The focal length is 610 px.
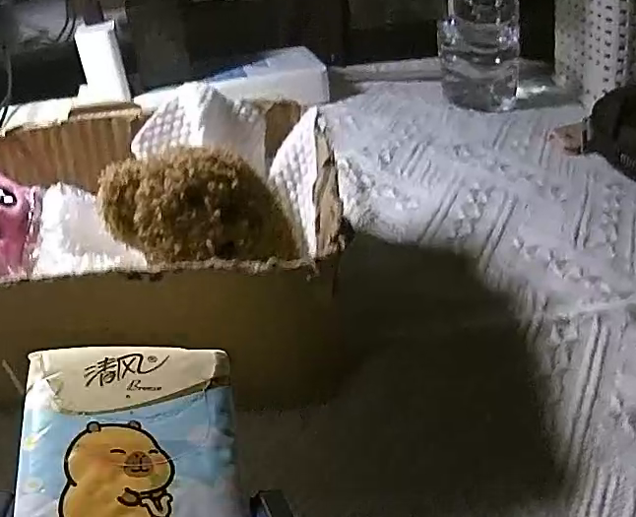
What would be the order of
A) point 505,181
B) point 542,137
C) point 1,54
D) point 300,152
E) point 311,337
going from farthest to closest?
point 1,54, point 542,137, point 505,181, point 300,152, point 311,337

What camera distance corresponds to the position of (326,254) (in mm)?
173

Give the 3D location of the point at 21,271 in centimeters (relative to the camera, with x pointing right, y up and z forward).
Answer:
(-11.1, -0.3, 20.9)

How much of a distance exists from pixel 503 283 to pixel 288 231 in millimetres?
117

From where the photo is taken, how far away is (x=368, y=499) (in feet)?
0.596

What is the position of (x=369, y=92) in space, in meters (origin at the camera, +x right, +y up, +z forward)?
(0.046, 0.132, 0.474)

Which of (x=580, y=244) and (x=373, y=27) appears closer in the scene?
(x=580, y=244)

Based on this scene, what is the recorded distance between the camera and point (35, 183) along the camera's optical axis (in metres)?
0.280

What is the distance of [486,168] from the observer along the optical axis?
362 mm

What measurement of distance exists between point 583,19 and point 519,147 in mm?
146

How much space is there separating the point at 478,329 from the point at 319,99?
26.1cm

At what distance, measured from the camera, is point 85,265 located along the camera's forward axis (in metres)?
0.203

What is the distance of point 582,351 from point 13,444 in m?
0.230

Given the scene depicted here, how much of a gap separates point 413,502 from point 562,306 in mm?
125

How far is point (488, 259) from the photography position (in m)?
0.288

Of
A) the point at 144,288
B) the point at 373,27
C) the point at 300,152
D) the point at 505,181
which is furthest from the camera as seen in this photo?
the point at 373,27

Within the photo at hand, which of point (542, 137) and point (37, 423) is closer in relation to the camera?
point (37, 423)

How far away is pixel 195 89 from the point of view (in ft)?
0.859

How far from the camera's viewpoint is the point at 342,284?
271 mm

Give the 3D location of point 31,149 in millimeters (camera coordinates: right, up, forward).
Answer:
(-138, 58, 273)

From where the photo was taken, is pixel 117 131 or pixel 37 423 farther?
pixel 117 131

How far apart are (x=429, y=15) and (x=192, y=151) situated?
0.423 meters

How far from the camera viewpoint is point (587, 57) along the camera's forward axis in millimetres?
438
